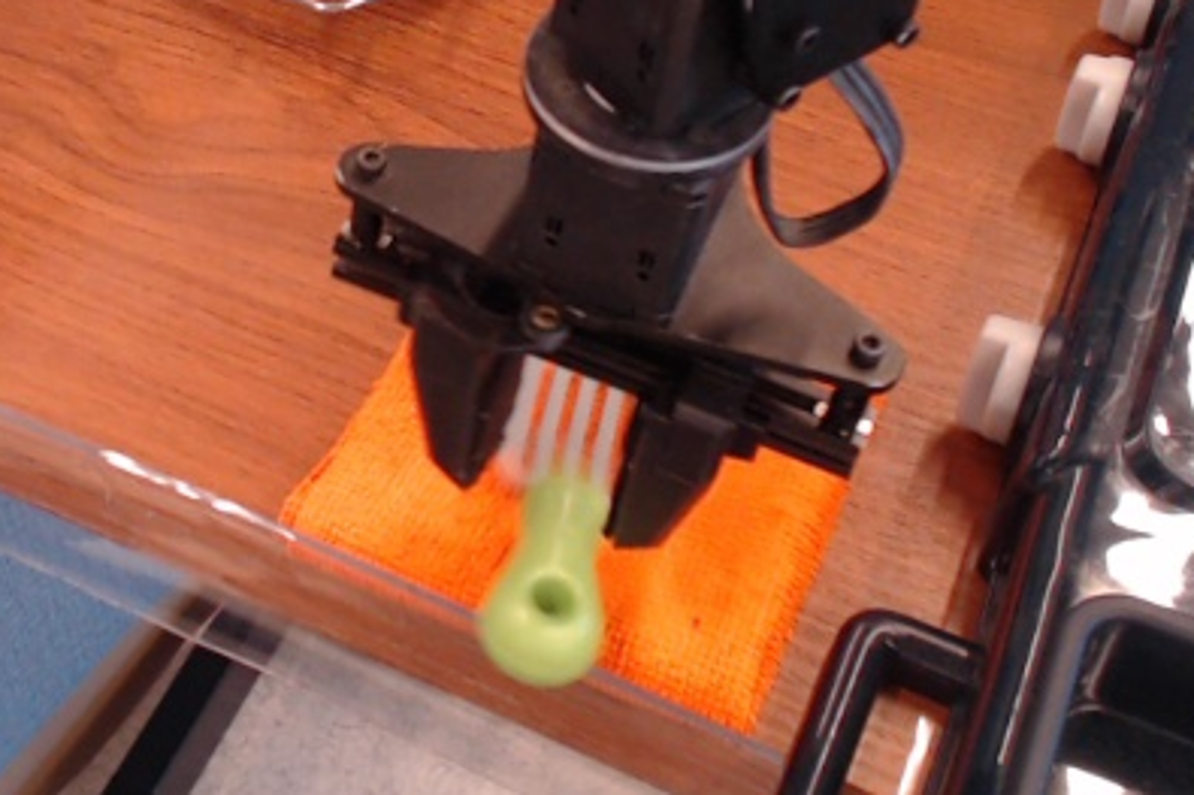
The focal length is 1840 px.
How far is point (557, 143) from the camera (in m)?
0.28
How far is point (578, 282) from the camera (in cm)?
30.6
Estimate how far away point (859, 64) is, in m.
0.27
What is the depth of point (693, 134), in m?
0.27
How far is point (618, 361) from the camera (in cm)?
32.6
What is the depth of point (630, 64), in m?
0.27
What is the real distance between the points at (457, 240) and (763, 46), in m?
0.08
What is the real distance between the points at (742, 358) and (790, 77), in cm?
6.4
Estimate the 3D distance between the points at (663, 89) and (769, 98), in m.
0.01
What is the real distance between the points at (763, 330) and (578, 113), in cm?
5.8
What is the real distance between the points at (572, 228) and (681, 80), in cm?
4.5
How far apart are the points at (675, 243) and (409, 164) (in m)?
0.06
